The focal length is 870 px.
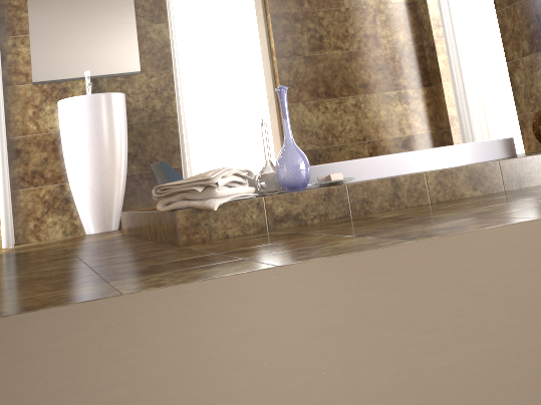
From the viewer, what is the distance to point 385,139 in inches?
274

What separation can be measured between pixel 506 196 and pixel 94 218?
3.45m

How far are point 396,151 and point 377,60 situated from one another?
0.73 metres

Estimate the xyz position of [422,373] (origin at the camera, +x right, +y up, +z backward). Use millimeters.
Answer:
(136, -146, -852)

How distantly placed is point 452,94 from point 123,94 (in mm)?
2573

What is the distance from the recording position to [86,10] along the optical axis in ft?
20.8

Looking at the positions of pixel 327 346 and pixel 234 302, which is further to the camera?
pixel 234 302

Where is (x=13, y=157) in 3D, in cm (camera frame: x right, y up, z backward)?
(-178, 31, -624)

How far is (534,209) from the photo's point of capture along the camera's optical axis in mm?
2497

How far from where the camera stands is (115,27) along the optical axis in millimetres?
6409

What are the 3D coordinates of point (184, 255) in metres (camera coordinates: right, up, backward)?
(-0.26, -0.15, -2.80)

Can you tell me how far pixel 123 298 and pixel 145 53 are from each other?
4820mm

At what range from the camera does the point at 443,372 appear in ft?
2.76

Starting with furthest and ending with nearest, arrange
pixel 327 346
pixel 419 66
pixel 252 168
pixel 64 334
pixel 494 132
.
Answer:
pixel 252 168 > pixel 419 66 > pixel 494 132 > pixel 64 334 > pixel 327 346

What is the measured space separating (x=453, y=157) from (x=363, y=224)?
95cm

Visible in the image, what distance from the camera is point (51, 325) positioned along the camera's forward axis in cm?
162

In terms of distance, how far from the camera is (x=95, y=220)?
605cm

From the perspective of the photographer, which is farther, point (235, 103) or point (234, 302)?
point (235, 103)

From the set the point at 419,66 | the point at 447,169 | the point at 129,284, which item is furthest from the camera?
the point at 419,66

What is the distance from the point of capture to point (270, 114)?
22.4 ft

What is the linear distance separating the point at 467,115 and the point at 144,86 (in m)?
2.39

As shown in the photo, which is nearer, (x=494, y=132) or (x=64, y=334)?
(x=64, y=334)

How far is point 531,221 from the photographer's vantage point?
217cm
